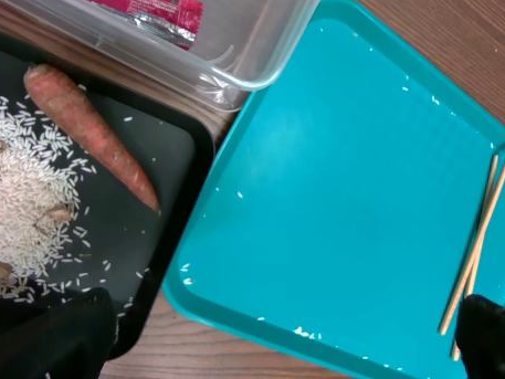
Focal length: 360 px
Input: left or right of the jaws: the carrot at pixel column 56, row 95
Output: Left.
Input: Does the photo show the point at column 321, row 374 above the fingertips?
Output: No.
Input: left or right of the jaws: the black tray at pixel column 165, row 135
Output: Left.
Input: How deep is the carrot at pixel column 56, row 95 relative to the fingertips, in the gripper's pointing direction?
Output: About 16.2 centimetres.
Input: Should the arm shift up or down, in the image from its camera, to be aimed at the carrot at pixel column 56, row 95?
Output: Up.
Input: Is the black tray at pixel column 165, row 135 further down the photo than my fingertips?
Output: No.
